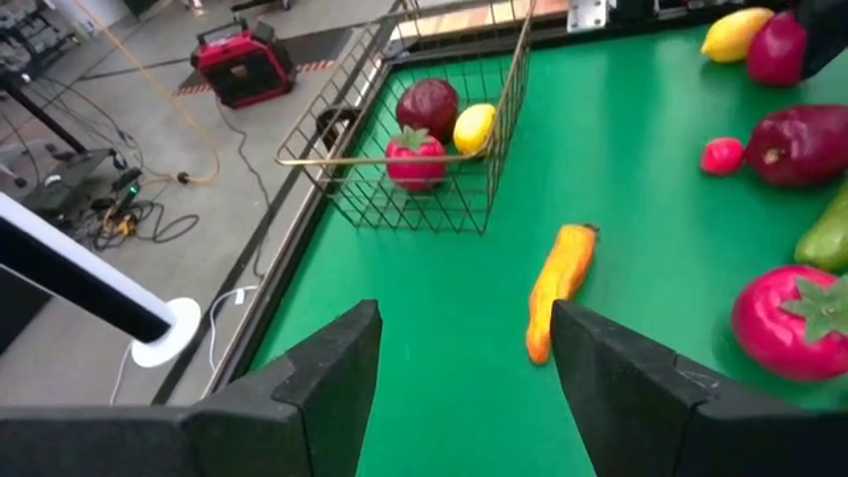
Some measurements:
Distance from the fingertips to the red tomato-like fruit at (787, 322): 10 in.
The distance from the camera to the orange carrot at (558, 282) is 14 in.
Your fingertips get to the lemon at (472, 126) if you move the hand 2 in to the right, 1 in up and 16 in forward.
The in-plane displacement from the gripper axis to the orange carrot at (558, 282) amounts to 4 in to the right and 4 in down.
